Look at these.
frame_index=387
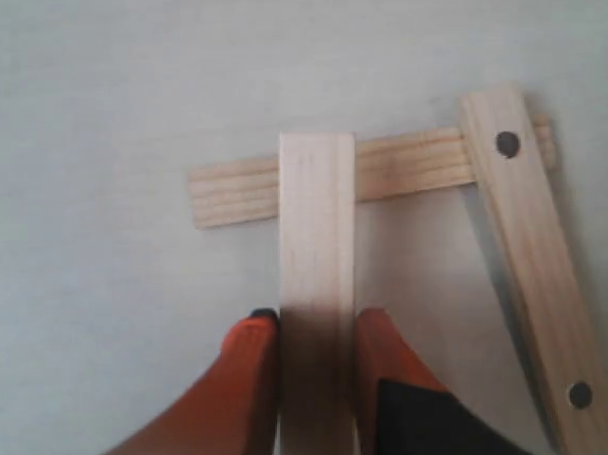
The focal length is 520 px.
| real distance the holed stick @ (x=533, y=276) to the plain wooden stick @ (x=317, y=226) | 7.0 centimetres. |
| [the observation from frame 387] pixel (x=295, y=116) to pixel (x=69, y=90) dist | 6.6 centimetres. |
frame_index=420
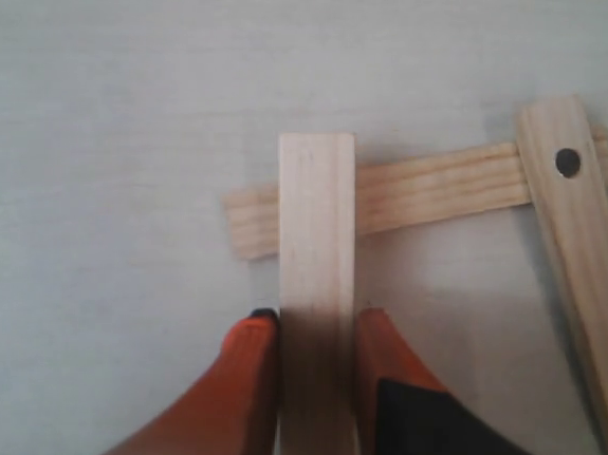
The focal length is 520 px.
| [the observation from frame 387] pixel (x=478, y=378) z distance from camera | 14.9 centimetres. |
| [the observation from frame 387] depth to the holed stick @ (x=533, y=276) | 14.1 centimetres. |
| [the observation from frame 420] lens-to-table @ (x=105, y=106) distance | 14.0 centimetres. |
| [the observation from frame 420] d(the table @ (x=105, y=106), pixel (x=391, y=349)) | 9.8 centimetres. |
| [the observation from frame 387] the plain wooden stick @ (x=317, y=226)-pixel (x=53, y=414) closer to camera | The plain wooden stick @ (x=317, y=226). |
